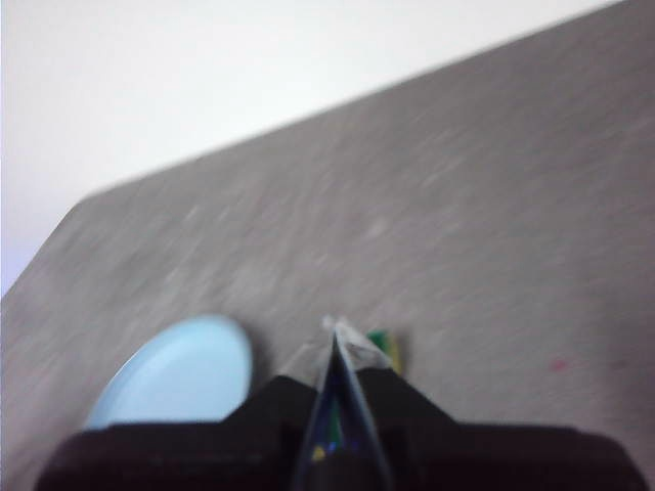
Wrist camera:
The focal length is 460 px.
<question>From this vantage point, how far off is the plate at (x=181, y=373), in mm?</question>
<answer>505 mm.</answer>
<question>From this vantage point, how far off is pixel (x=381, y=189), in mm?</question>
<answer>569 mm.</answer>
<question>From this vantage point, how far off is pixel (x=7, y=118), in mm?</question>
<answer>927 mm.</answer>
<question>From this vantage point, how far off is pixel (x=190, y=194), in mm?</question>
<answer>815 mm.</answer>
